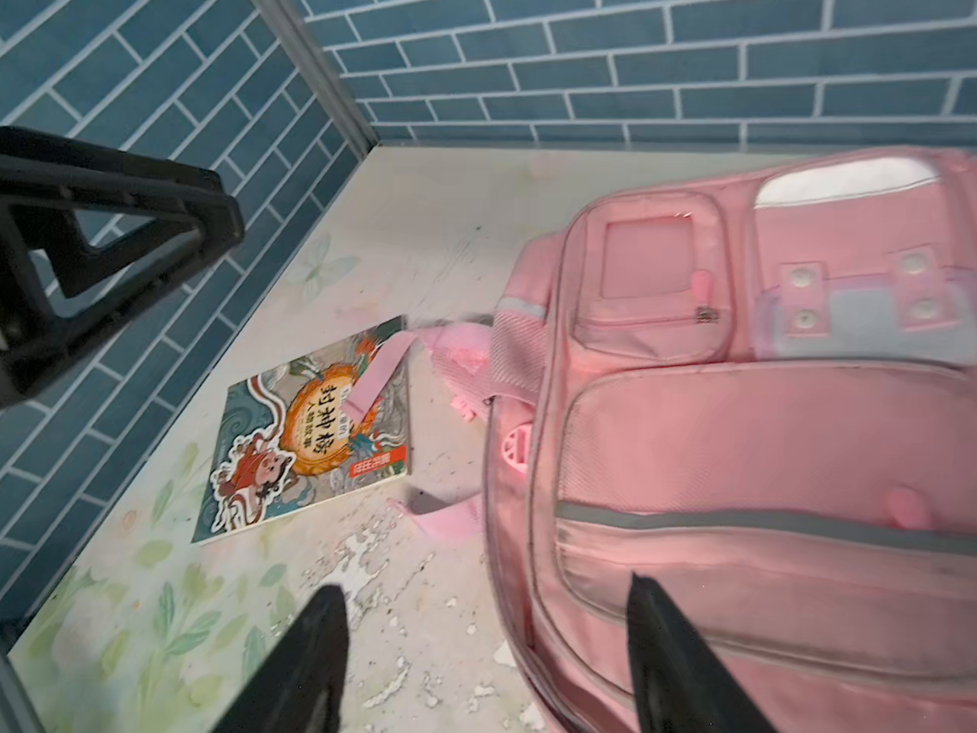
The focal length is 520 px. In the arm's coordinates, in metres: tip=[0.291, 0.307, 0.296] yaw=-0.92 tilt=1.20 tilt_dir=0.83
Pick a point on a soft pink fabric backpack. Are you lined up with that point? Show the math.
Soft pink fabric backpack: pixel (840, 380)
Spot straight below the gripper: (655, 705)
Gap right in the picture ≈ 0.134 m
Gap up in the picture ≈ 0.140 m
Picture right, in the arm's axes = (cos(yaw), sin(yaw)) = (cos(-0.92), sin(-0.92)) = (0.606, -0.796)
Picture up, in the arm's axes = (-sin(yaw), cos(yaw)) = (0.796, 0.606)
Move = gap right * picture right + gap up * picture up = 0.134 * (0.606, -0.796) + 0.140 * (0.796, 0.606) = (0.193, -0.022) m
Goal = tip + move = (0.291, 0.307) + (0.193, -0.022) = (0.484, 0.285) m
Length of the move = sqrt(0.193^2 + (-0.022)^2) = 0.194 m
Lined up (within 0.02 m)? 0.194 >= 0.02, so no
